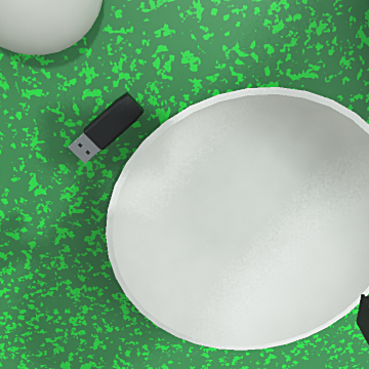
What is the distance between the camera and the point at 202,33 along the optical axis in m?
0.207

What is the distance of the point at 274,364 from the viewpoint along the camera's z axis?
0.297m

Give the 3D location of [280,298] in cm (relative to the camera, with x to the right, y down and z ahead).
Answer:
(5.6, 6.7, 25.2)

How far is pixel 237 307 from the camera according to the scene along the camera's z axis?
25.3 cm

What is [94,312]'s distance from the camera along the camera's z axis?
271 mm

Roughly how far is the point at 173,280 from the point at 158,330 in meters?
0.054

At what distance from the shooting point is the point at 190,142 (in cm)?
21.7

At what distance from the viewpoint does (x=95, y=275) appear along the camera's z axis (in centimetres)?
26.0

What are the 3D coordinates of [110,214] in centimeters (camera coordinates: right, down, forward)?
(-3.5, 1.4, 20.3)

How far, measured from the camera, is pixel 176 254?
0.810ft

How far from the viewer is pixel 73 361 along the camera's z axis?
287 mm

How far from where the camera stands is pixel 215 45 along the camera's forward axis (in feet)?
0.688

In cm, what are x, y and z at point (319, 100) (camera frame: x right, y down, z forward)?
(5.8, -3.6, 18.5)

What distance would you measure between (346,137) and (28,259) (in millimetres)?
188

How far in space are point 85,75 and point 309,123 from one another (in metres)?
0.112
